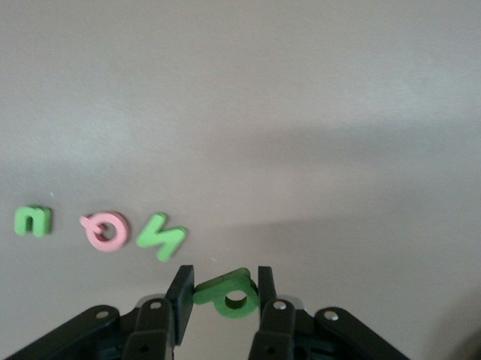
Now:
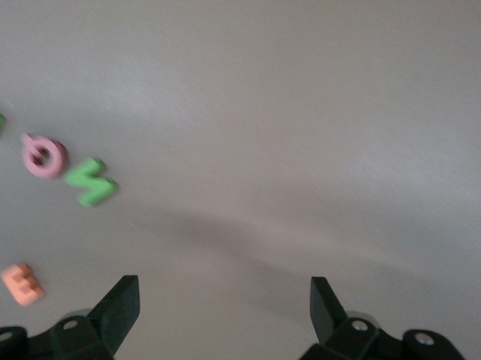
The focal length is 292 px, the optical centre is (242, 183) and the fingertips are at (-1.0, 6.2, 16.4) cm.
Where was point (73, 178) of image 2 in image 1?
[144, 239]
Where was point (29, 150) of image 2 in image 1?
[91, 230]
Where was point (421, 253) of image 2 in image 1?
out of view
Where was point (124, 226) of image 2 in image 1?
[208, 264]
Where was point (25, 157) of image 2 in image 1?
[90, 237]
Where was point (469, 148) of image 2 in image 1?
out of view
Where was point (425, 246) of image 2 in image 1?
out of view
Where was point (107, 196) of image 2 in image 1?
[182, 243]
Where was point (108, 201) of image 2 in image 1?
[184, 247]
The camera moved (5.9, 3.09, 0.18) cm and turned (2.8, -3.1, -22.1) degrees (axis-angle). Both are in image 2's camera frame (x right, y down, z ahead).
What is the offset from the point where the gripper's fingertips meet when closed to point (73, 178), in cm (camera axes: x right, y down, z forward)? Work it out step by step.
Match in image 1: (144, 239)
Lens distortion: small
With the camera's turn undone = (144, 239) rotated by (-2.8, 3.1, 22.1) degrees = (144, 215)
Disparity in x = 144 - 73 = 71 px
Pixels from centre = 144 - 242 = -98 px
Depth = (focal length * move right - pixels from centre * move ahead) / disparity = (292 * 5.9 - (-98) * 0.18) / 71 = (1722.8 - (-17.64)) / 71 = 1740.44 / 71 = 24.5 cm
Right of the camera: about -14.4 cm
Down from the camera: about -0.4 cm
Offset = (right, down, depth) - fingertips = (-14.4, -0.4, 24.5) - (-1.0, 6.2, 16.4) = (-13.4, -6.6, 8.1) cm
Between the fingers? no
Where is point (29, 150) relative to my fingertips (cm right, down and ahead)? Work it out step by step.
Match in image 1: (91, 230)
Lens distortion: small
With the camera's turn undone = (91, 230) rotated by (-2.8, 3.1, 22.1) degrees = (101, 187)
Disparity in x = 101 - 29 = 72 px
Pixels from centre = 101 - 242 = -141 px
Depth = (focal length * move right - pixels from centre * move ahead) / disparity = (292 * 5.9 - (-141) * 0.18) / 72 = (1722.8 - (-25.38)) / 72 = 1748.18 / 72 = 24.3 cm
Right of the camera: about -18.0 cm
Down from the camera: about -2.8 cm
Offset = (right, down, depth) - fingertips = (-18.0, -2.8, 24.3) - (-1.0, 6.2, 16.4) = (-17.0, -9.0, 7.9) cm
Between the fingers? no
